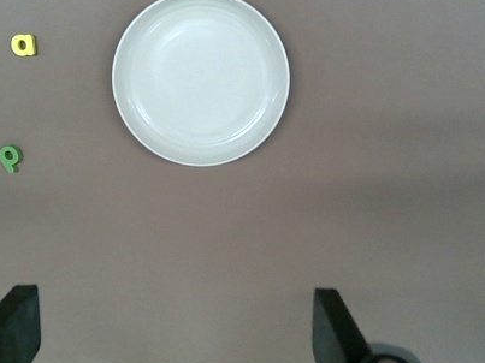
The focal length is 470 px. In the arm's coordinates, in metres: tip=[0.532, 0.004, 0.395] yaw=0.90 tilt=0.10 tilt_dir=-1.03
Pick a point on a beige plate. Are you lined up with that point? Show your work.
Beige plate: pixel (199, 77)
Where the gripper would land: (210, 110)
Gap right in the image ≈ -0.012 m
Gap up in the image ≈ 0.039 m
Image right, in the arm's axes = (cos(yaw), sin(yaw)) = (cos(0.90), sin(0.90)) = (0.622, 0.783)
Image up, in the arm's axes = (-sin(yaw), cos(yaw)) = (-0.783, 0.622)
Move = gap right × image right + gap up × image up = -0.012 × (0.622, 0.783) + 0.039 × (-0.783, 0.622) = (-0.038, 0.015) m
Goal = tip + move = (0.532, 0.004) + (-0.038, 0.015) = (0.494, 0.019) m
Length of the move = √((-0.038)² + 0.015²) = 0.041 m
Lined up (within 0.02 m)? 0.041 ≥ 0.02, so no
